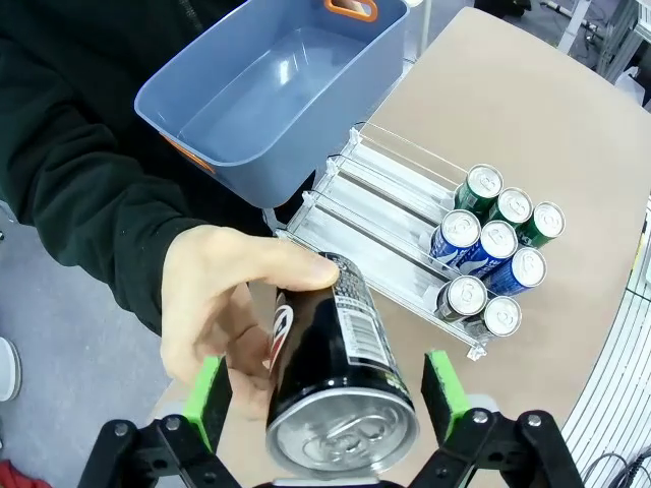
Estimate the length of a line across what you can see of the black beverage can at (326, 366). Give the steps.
Real span ≈ 4.4 cm
Edges: (273, 366), (396, 366)
Apparent span = 396 - 273 = 123 px
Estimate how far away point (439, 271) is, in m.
0.57
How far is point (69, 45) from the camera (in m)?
0.29
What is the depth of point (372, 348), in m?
0.12
